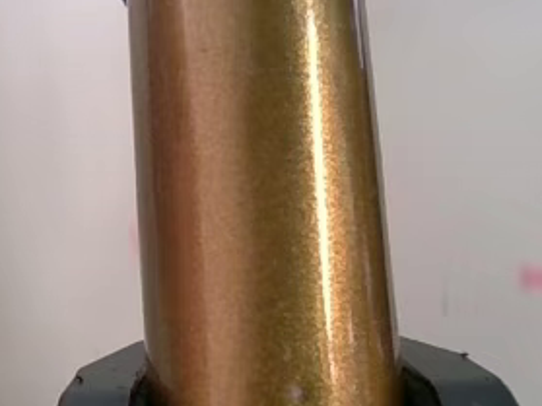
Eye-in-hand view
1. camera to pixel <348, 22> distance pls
8.6 centimeters
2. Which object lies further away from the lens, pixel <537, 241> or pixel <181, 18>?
Pixel <537, 241>
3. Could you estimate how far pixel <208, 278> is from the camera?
7.4 centimeters
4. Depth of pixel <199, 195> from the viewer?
7.7 centimeters
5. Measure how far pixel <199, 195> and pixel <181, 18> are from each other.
1.9 centimeters
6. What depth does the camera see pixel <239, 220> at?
7.5 centimeters
